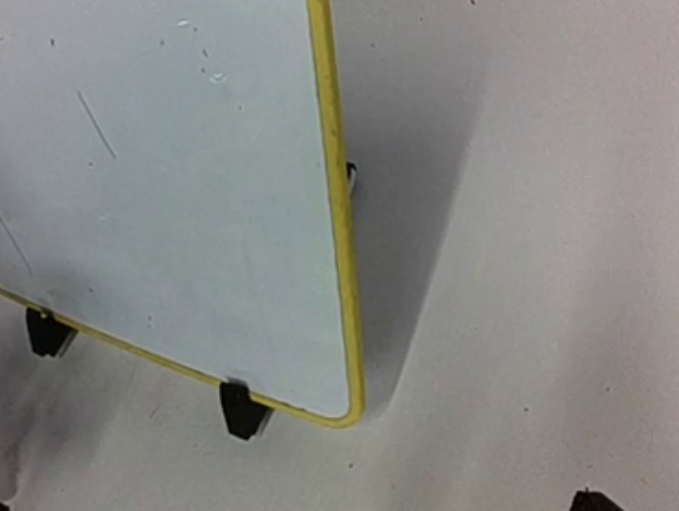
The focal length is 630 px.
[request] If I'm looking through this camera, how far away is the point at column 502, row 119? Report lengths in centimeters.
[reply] 38.1 cm.
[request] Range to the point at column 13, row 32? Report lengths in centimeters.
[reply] 24.6 cm.
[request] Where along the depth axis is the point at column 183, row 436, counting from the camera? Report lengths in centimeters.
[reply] 33.3 cm.
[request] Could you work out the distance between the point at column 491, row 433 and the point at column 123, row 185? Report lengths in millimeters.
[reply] 206 mm.
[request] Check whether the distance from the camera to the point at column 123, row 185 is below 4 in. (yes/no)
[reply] No.
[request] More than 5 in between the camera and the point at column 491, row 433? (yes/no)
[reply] Yes.
